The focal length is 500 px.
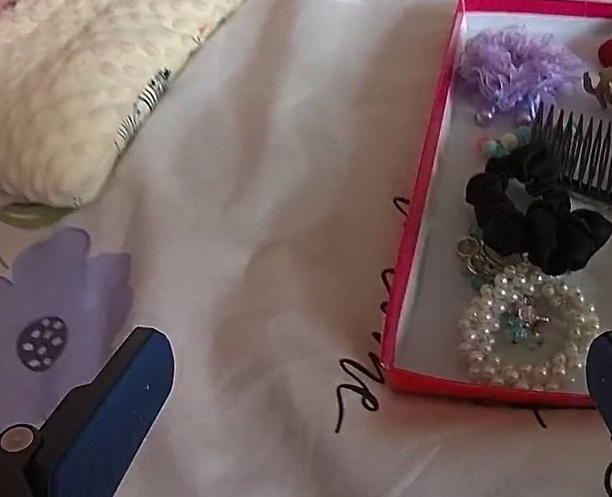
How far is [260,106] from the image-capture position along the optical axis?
0.328m

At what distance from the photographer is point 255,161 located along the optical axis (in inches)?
11.95

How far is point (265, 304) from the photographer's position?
242mm

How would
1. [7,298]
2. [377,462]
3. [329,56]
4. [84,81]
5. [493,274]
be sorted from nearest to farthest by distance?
[377,462] → [493,274] → [7,298] → [84,81] → [329,56]

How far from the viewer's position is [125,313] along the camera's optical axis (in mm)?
256

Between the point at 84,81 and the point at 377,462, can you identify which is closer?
the point at 377,462

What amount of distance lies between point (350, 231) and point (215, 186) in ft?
0.313

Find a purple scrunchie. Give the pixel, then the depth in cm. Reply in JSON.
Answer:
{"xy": [507, 60], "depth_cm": 26.4}

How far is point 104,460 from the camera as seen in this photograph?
0.266 feet

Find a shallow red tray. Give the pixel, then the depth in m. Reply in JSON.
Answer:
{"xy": [426, 162], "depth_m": 0.244}

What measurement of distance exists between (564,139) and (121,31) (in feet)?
1.052

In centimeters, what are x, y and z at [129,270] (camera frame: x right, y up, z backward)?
(-10.2, -1.4, -27.3)

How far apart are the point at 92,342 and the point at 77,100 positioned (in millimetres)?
162

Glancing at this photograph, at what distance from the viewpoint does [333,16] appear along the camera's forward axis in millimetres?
365

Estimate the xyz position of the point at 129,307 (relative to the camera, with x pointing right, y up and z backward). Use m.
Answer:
(-0.096, -0.033, -0.256)

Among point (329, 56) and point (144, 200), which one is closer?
point (144, 200)

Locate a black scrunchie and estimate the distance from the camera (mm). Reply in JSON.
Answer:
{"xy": [531, 217], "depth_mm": 183}

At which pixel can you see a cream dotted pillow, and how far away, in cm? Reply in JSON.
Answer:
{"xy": [121, 25], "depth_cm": 34.5}

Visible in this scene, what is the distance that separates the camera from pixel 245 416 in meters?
0.203

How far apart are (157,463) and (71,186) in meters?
0.186

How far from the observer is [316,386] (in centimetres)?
19.9
